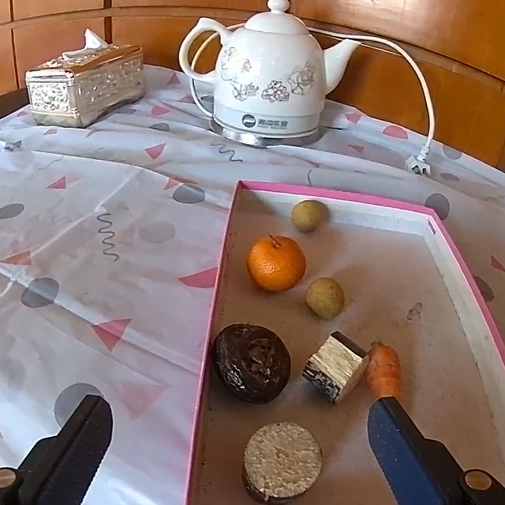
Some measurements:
- farther from viewpoint the tan fruit @ (x=326, y=297) vs the kettle @ (x=271, y=76): kettle
- the tan fruit @ (x=326, y=297) breadth (m): 0.027
- est. distance the tan fruit @ (x=326, y=297) to the shallow pink-rimmed cardboard tray @ (x=413, y=295) (m): 0.088
